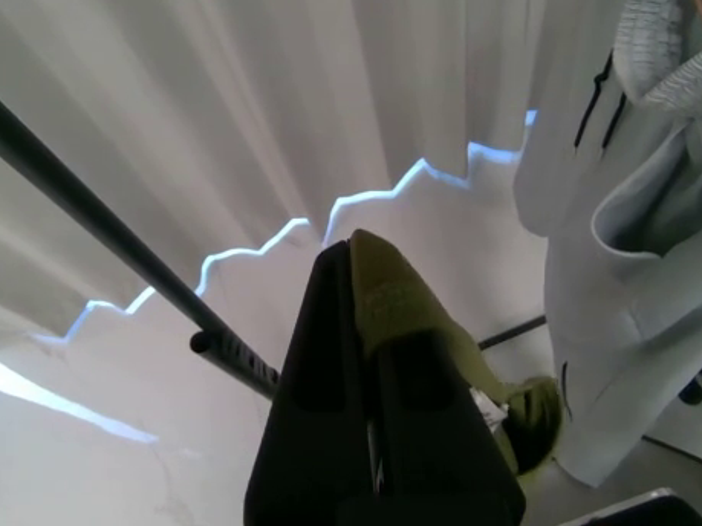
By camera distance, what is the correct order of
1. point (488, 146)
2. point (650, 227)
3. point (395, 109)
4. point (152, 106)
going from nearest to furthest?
point (650, 227) → point (152, 106) → point (395, 109) → point (488, 146)

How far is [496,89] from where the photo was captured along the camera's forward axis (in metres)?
1.244

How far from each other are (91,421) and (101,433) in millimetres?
51

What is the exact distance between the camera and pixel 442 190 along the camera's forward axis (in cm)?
142.6

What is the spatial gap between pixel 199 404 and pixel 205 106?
2.418 feet

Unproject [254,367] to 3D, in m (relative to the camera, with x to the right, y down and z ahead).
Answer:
(-0.122, 0.133, 0.620)

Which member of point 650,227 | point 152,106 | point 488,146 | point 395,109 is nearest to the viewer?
point 650,227

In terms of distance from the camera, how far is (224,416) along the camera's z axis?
122.4cm

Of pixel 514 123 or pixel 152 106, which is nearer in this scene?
pixel 152 106

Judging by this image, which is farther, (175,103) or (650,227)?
(175,103)

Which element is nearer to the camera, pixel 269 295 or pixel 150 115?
pixel 150 115

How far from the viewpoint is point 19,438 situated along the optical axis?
1277mm

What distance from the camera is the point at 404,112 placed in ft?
4.043

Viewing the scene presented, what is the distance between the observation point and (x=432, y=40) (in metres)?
1.060

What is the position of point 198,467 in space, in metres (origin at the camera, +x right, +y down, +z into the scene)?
(-0.374, 0.501, 1.179)

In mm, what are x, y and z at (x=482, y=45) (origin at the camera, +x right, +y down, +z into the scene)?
(288, -481, 1122)

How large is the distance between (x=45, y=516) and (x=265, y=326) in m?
0.732

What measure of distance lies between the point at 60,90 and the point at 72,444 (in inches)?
35.95

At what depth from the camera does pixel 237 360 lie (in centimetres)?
57.2

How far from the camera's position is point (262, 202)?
1314 mm

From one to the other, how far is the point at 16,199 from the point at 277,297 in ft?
2.192

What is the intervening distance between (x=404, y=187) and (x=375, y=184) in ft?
0.284

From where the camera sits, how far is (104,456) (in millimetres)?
1221
